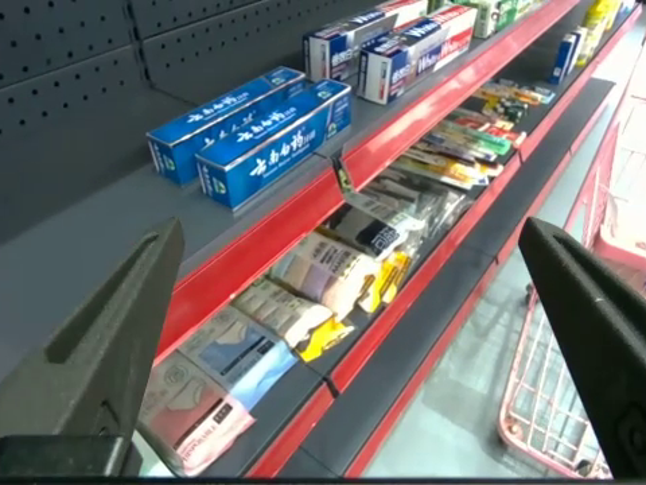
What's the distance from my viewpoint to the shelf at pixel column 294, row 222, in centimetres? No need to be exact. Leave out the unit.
41
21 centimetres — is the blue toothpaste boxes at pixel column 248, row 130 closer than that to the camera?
No
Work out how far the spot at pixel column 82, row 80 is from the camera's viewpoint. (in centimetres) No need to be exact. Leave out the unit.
53
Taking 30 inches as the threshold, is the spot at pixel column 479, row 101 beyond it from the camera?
Yes
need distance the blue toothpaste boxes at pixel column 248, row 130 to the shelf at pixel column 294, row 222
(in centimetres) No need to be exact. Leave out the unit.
9
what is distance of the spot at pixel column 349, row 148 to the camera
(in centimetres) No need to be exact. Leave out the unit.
46
